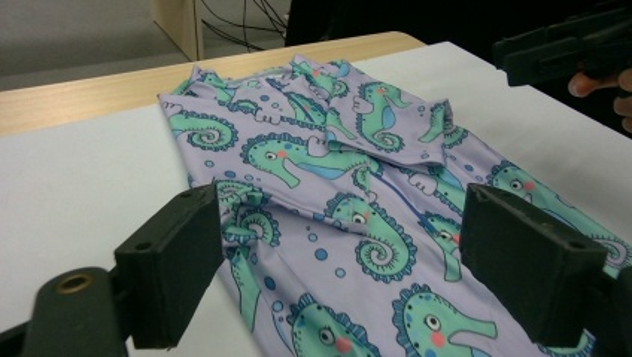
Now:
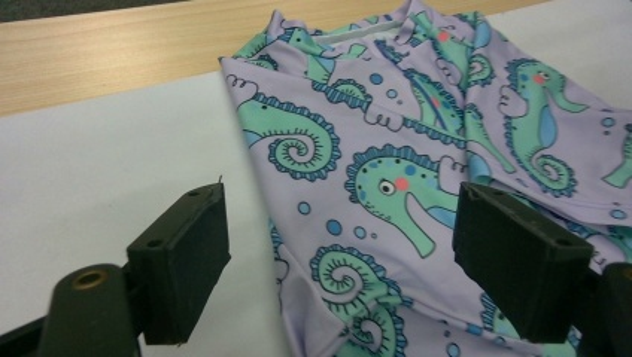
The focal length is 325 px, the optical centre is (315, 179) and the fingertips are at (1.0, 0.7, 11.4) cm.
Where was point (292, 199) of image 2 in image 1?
[201, 159]
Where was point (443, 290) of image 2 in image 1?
[300, 199]
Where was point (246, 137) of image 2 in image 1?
[174, 133]
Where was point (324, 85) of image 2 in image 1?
[226, 102]
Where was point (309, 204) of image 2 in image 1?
[213, 162]
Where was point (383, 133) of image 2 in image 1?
[268, 126]
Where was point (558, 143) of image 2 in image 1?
[395, 126]
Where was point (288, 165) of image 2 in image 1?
[200, 144]
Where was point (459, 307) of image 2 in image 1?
[310, 206]
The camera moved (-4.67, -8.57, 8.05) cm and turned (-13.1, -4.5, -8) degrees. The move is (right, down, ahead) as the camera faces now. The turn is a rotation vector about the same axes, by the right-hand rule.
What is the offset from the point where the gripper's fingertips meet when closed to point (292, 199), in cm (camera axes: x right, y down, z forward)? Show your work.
Same point in image 1: (201, 159)
Lens distortion: small
Without the rotation = (201, 159) rotated by (13.1, 4.5, 8) degrees = (234, 69)
Shift in y = 69 - 199 = -130 px
Pixels from centre = 69 - 179 = -110 px
Depth = (focal length · move down - pixels from centre · move ahead) / shift = (325 · (-8.57) - (-110) · 8.05) / (-130) = (-2785.25 - (-885.5)) / (-130) = -1899.75 / (-130) = 14.6 cm
Right of the camera = (x - centre x) · depth / focal length = (292 - 315) · 14.6 / 325 = -1.0 cm
Down from the camera = (y - centre y) · depth / focal length = (199 - 179) · 14.6 / 325 = 0.9 cm
From the fingertips = (right, down, depth) - fingertips = (-1.0, 0.9, 14.6) - (1.0, 0.7, 11.4) = (-2.0, 0.2, 3.2) cm
Between the fingers? no
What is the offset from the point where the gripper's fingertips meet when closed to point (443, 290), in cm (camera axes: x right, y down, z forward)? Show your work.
Same point in image 1: (300, 199)
Lens distortion: small
Without the rotation = (300, 199) rotated by (13.1, 4.5, 8) degrees = (328, 124)
Shift in y = 124 - 290 = -166 px
Pixels from centre = 124 - 179 = -55 px
Depth = (focal length · move down - pixels from centre · move ahead) / shift = (325 · (-8.57) - (-55) · 8.05) / (-166) = (-2785.25 - (-442.75)) / (-166) = -2342.5 / (-166) = 14.1 cm
Right of the camera = (x - centre x) · depth / focal length = (443 - 315) · 14.1 / 325 = 5.6 cm
Down from the camera = (y - centre y) · depth / focal length = (290 - 179) · 14.1 / 325 = 4.8 cm
From the fingertips = (right, down, depth) - fingertips = (5.6, 4.8, 14.1) - (1.0, 0.7, 11.4) = (4.6, 4.1, 2.7) cm
Between the fingers? no
